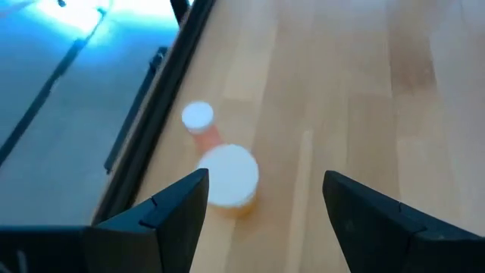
As seen in the photo, from the round white cap at (229, 162) the gripper is off to the right.
The answer for where the smaller pinkish bottle at (198, 113) is vertically in the image relative to the round white cap at (229, 162) is up.
The gripper lines up with the smaller pinkish bottle at (198, 113) by moving to the left.
